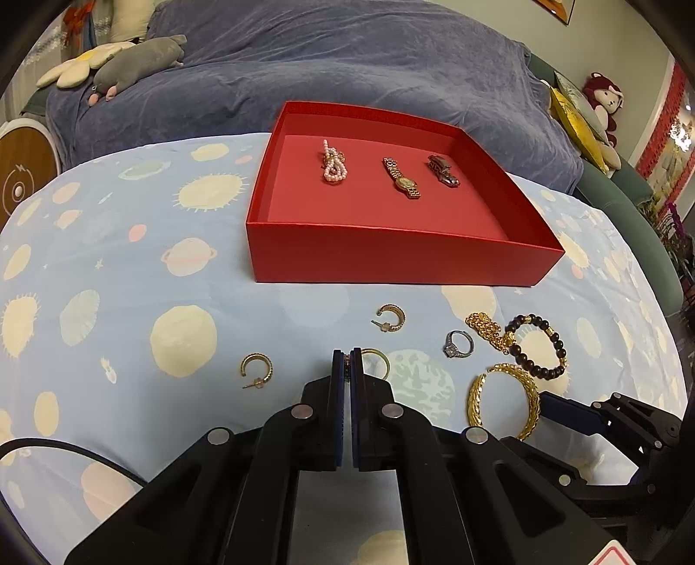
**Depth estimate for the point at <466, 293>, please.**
Roughly 19.2 centimeters.

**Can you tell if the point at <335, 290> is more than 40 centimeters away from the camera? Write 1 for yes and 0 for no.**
0

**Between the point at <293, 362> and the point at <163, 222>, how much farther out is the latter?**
Roughly 4.2 centimeters.

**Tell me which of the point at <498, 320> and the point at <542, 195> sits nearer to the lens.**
The point at <498, 320>.

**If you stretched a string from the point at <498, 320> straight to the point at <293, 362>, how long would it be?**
Roughly 15.1 centimeters.

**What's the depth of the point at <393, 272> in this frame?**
Roughly 17.2 centimeters.

